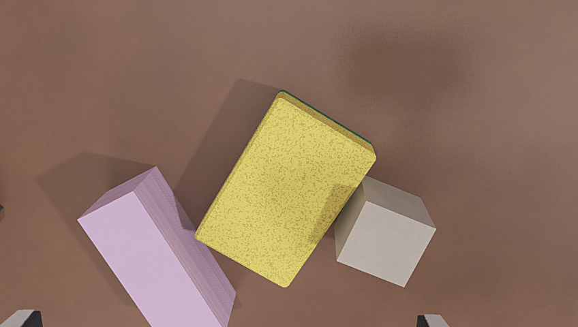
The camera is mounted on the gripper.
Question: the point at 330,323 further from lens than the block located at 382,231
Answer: yes

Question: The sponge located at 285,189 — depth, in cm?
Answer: Estimated at 33.0 centimetres.

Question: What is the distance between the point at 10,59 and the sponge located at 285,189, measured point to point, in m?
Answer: Somewhere around 0.199 metres.

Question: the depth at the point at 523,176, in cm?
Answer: Roughly 35.2 centimetres from the viewpoint.

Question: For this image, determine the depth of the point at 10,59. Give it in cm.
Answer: I'd estimate 34.5 centimetres.

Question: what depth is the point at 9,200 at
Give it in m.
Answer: It's roughly 0.377 metres from the lens.

